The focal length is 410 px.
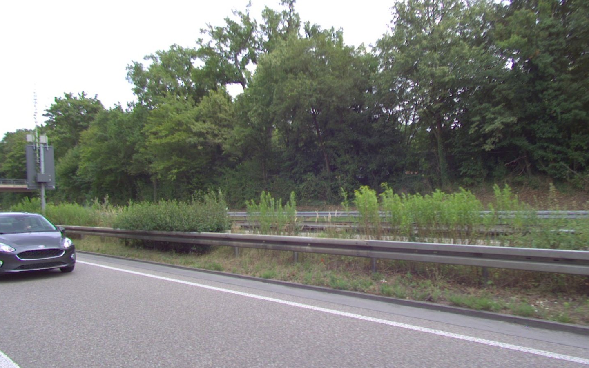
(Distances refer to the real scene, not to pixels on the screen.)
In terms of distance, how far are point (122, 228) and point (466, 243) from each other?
1084 cm

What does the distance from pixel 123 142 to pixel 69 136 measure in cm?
3539

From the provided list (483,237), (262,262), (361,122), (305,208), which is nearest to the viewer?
(483,237)

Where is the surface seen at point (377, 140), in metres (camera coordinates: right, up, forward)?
(5.68, 2.91, 28.10)

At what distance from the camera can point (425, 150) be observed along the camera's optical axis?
2950 cm

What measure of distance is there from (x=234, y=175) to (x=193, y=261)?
99.4ft

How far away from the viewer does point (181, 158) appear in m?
40.8

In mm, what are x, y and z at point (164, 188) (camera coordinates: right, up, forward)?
(-14423, -505, 45553)

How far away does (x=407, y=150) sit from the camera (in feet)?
91.6

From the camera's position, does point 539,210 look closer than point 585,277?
No

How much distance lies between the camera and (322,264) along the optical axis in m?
8.36

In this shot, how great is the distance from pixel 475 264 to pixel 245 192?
102 ft

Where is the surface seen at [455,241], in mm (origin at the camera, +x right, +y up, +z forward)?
(2841, -992, 7089)

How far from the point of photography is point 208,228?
10657 mm

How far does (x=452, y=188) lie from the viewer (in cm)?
2503

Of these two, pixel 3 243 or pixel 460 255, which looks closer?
pixel 460 255

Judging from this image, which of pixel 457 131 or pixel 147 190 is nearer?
pixel 457 131

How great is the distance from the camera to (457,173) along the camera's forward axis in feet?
86.9

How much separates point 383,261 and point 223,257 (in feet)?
14.7

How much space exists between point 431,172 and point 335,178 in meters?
6.84

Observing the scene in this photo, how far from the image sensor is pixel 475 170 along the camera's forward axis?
24.5 m

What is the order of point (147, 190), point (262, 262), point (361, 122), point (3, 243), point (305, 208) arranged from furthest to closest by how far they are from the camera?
point (147, 190), point (305, 208), point (361, 122), point (3, 243), point (262, 262)

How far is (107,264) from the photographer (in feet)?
36.8
